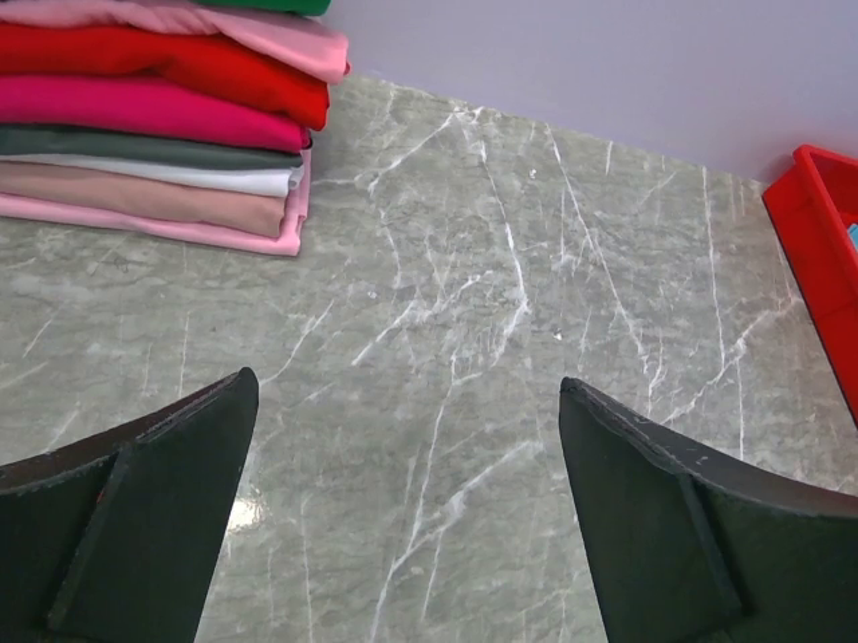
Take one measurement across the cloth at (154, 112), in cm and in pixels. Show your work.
Real size ≈ 3.5 cm
Opposite edges: (152, 134), (158, 78)
Apparent size = sqrt((158 - 152)^2 + (134 - 78)^2) = 56 px
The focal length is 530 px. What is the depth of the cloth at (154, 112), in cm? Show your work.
Distance = focal length * real size / apparent size = 530 * 3.5 / 56 = 33.1 cm
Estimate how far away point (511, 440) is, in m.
0.425
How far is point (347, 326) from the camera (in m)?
0.424
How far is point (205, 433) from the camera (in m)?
0.116
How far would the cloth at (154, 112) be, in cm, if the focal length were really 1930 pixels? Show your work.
Distance = focal length * real size / apparent size = 1930 * 3.5 / 56 = 120.6 cm
